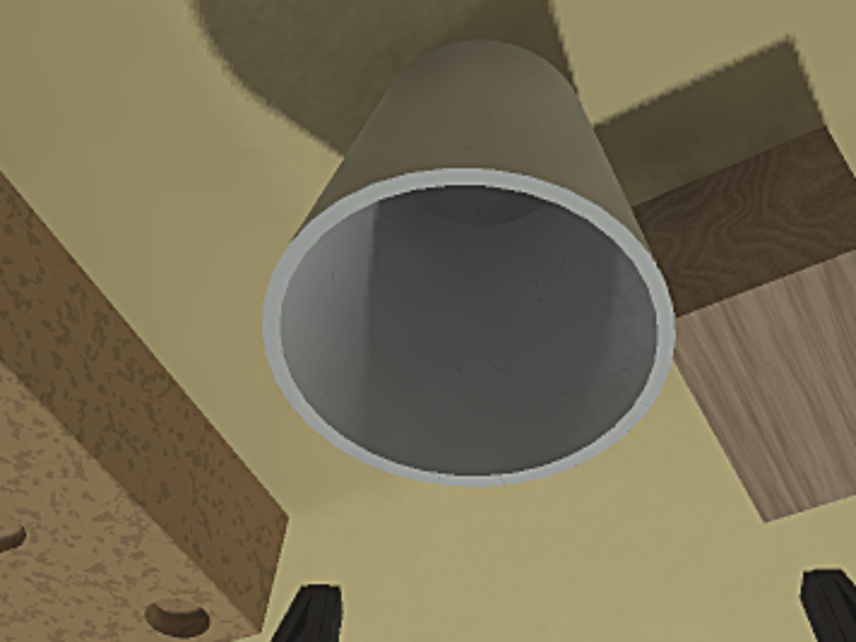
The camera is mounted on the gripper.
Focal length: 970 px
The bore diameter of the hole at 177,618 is 18 millimeters.
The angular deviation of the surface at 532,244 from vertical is 8 degrees.
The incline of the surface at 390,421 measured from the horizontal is 82 degrees.
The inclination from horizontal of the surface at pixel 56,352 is 90 degrees.
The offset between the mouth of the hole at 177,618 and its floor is 7 millimeters.
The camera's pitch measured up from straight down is 39 degrees.
